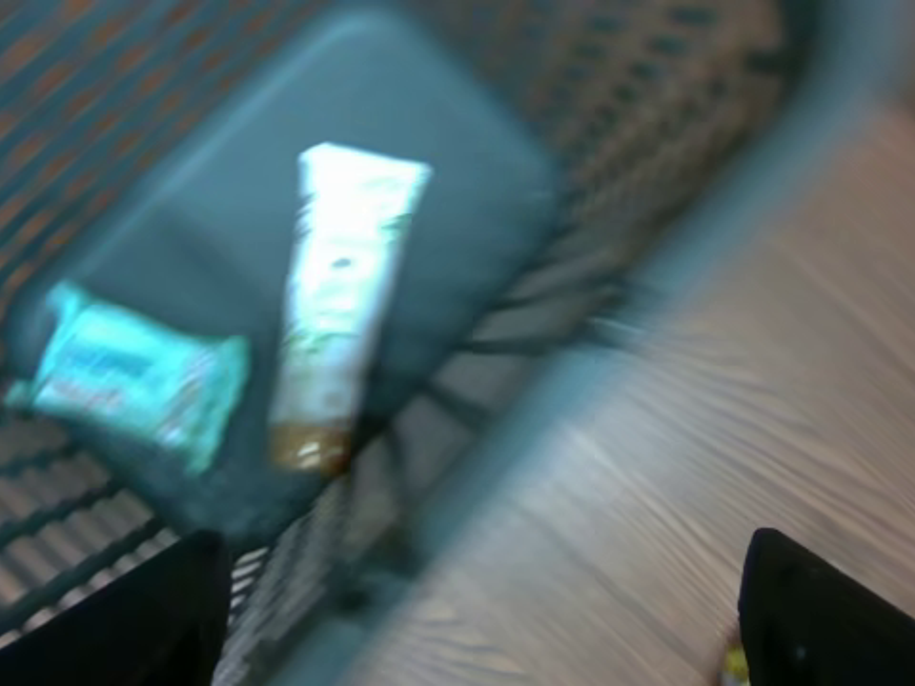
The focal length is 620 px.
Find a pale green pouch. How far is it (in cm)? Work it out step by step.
Location: (143, 380)
Edge pixels: (49, 342), (231, 410)
Size in the image = √((231 − 49)² + (410 − 342)²) = 194 px
Actual size ≈ 11.8 cm
Depth = focal length × actual size / size in the image = 620 × 11.8 / 194 = 37.7 cm
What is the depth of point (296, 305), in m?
0.387
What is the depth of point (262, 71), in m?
0.418
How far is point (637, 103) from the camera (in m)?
0.317
